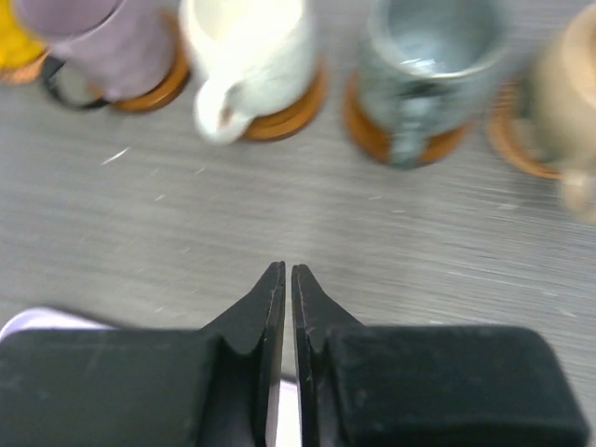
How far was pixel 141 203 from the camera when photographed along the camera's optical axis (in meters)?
0.320

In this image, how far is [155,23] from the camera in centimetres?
29.8

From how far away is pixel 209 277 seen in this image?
301 mm

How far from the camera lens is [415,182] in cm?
29.9

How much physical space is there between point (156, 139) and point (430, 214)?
0.247 m

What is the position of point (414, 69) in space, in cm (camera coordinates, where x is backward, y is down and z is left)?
(-21.3, -9.3, -7.2)

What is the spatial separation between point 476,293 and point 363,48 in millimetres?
196

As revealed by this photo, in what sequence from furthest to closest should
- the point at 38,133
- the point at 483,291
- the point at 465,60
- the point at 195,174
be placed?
the point at 38,133 > the point at 195,174 > the point at 483,291 > the point at 465,60

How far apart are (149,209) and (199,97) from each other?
12.3cm

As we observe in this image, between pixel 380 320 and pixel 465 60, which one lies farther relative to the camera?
pixel 380 320

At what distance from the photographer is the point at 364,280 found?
28.8 cm

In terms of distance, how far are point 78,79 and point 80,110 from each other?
34 millimetres

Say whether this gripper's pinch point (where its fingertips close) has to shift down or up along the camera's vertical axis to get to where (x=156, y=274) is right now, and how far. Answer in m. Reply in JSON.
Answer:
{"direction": "down", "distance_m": 0.021}

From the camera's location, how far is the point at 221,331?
0.080m

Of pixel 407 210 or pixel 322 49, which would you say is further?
pixel 322 49

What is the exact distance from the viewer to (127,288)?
0.306 metres

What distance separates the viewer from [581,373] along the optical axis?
259mm

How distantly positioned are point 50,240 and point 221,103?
0.209m

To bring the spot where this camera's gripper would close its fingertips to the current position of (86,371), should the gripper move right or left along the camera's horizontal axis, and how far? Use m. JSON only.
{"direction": "left", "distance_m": 0.016}

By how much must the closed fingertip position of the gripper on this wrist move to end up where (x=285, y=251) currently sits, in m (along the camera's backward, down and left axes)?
(-0.150, 0.002, 0.004)

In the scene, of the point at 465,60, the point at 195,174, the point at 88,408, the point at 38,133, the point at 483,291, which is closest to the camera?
the point at 88,408

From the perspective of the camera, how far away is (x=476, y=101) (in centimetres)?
23.7

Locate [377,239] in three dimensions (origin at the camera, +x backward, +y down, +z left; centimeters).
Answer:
(-29.3, 1.0, -6.8)

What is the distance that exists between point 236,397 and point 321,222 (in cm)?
25.2

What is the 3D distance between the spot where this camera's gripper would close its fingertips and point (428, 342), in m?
0.117

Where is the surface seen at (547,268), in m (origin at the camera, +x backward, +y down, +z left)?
(-0.276, 0.031, -0.194)

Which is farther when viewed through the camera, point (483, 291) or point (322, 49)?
point (322, 49)
